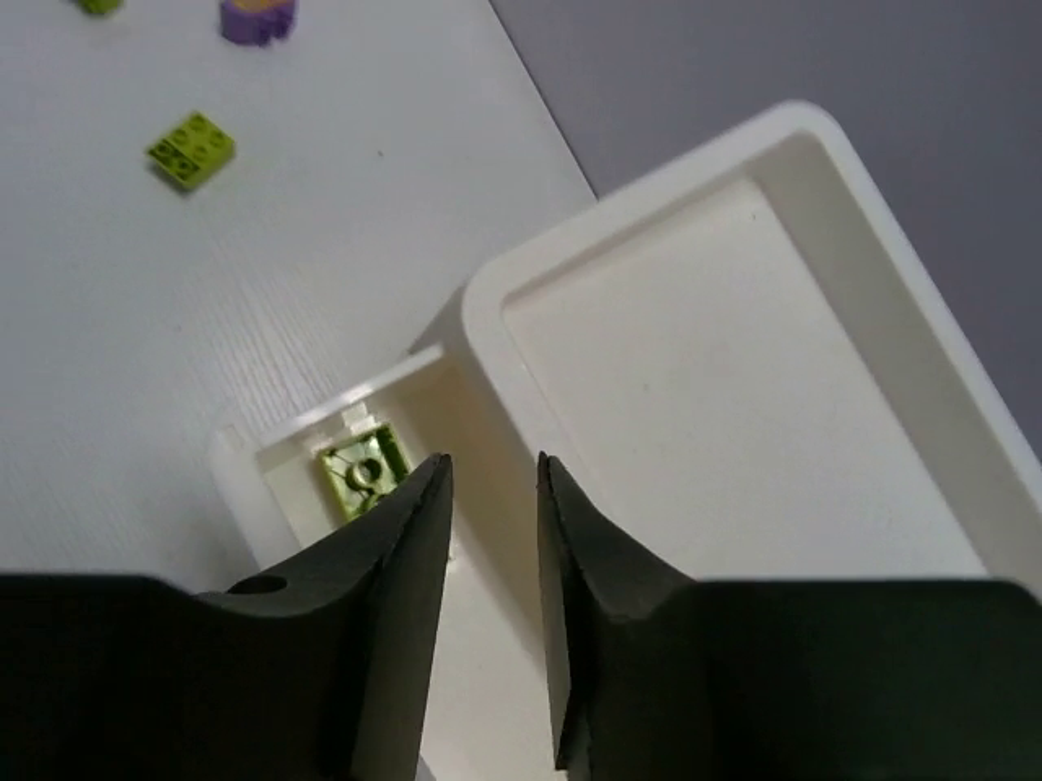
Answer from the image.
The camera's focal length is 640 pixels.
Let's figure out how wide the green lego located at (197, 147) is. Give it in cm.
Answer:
4.7
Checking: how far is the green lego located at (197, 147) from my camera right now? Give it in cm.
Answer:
42.4
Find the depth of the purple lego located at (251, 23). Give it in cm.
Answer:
45.4
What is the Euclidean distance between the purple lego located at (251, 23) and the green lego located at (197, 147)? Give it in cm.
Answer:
10.8
